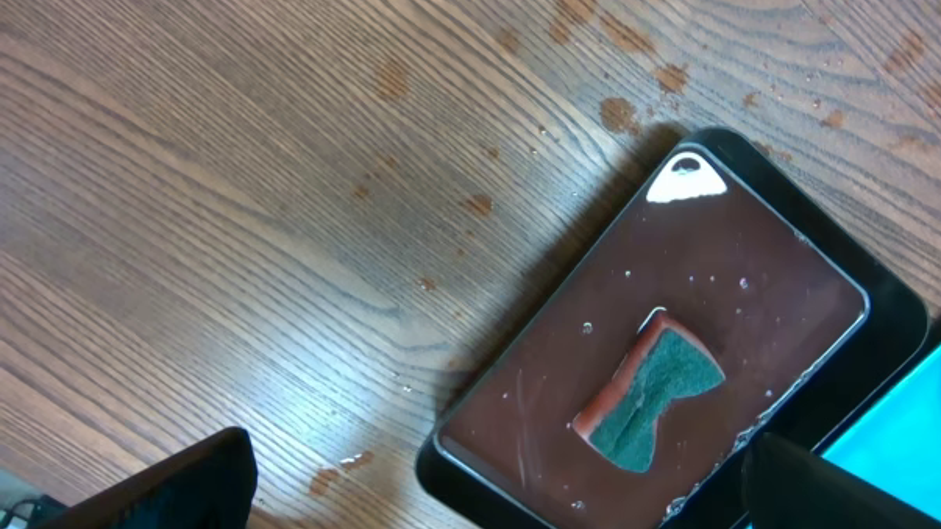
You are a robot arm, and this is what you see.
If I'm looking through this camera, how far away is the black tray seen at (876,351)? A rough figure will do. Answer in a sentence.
That's 31 cm.

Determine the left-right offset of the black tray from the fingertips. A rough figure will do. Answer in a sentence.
That's 23 cm to the right.

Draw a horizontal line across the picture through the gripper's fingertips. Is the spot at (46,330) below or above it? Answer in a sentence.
In the picture, the spot at (46,330) is above the gripper's fingertips.

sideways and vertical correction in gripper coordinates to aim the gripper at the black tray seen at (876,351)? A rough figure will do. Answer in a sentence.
The in-plane displacement from the gripper axis to the black tray seen at (876,351) amounts to 23 cm to the right and 10 cm down.

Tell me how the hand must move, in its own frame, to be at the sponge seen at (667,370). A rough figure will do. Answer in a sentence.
Measured from the fingertips in the end effector's frame, the sponge seen at (667,370) lies 10 cm to the right, 11 cm down and 18 cm forward.

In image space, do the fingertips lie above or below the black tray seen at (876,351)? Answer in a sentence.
In the image, the fingertips are below the black tray seen at (876,351).

